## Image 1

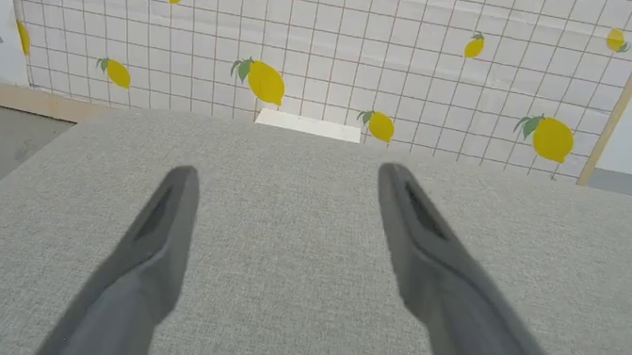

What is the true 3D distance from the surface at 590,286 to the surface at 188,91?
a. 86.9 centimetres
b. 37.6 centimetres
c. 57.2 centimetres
a. 86.9 centimetres
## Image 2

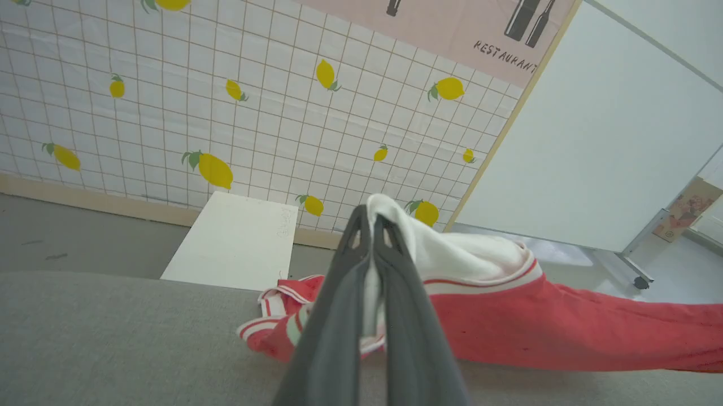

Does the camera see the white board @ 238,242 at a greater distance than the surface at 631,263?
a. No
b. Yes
a. No
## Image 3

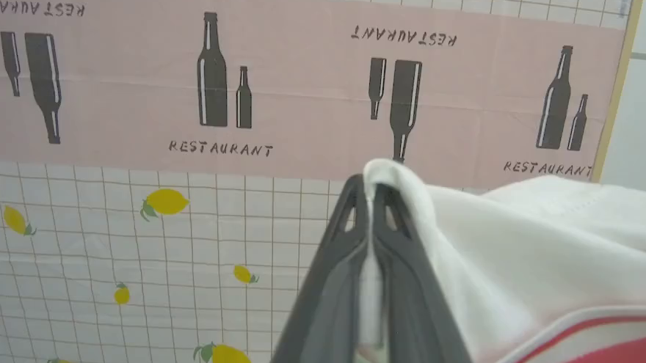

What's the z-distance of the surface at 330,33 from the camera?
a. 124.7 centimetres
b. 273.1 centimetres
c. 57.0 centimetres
c. 57.0 centimetres
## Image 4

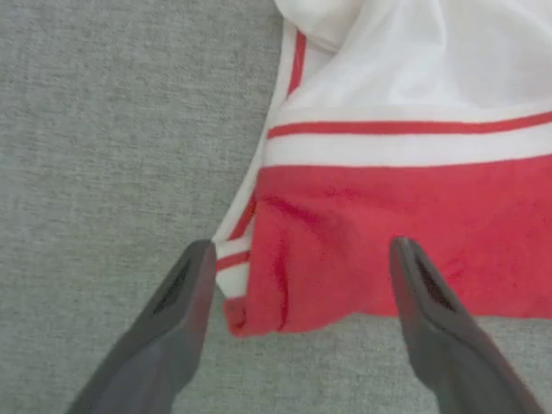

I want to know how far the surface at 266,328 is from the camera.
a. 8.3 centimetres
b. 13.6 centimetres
b. 13.6 centimetres
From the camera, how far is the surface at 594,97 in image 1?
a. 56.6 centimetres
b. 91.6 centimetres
b. 91.6 centimetres
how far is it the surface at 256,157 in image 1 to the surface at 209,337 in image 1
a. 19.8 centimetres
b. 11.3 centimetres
a. 19.8 centimetres
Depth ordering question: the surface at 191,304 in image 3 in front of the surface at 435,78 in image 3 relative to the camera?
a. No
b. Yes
a. No
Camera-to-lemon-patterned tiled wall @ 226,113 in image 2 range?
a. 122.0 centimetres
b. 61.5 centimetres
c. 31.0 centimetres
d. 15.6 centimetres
b. 61.5 centimetres
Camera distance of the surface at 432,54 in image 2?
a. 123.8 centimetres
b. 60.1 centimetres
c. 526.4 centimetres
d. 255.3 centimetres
b. 60.1 centimetres
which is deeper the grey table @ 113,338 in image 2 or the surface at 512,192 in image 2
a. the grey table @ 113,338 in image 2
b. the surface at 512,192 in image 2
b. the surface at 512,192 in image 2
